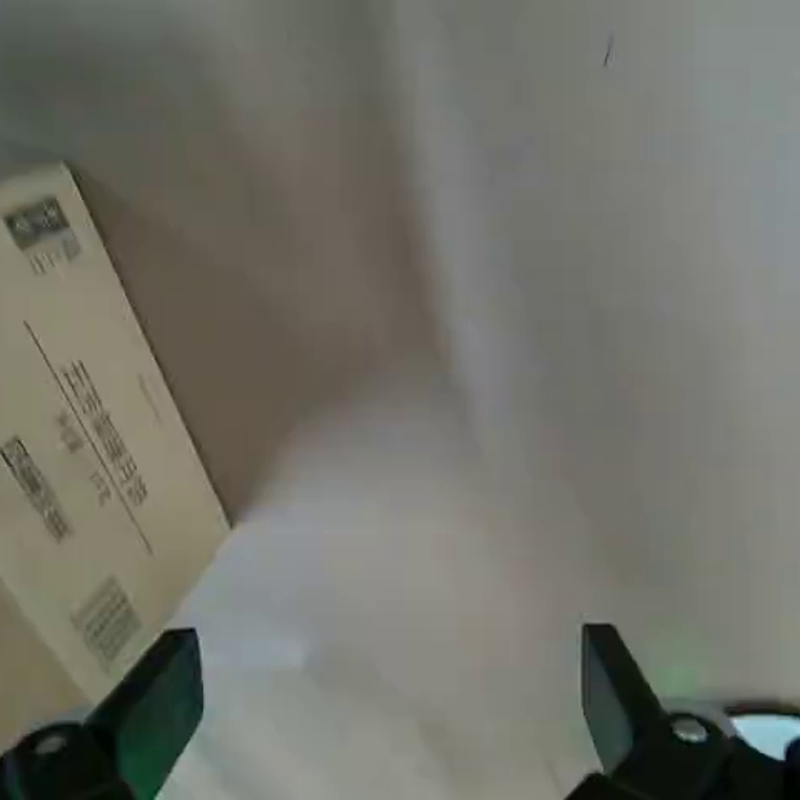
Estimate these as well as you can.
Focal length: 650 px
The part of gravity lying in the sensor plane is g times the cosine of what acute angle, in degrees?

55°

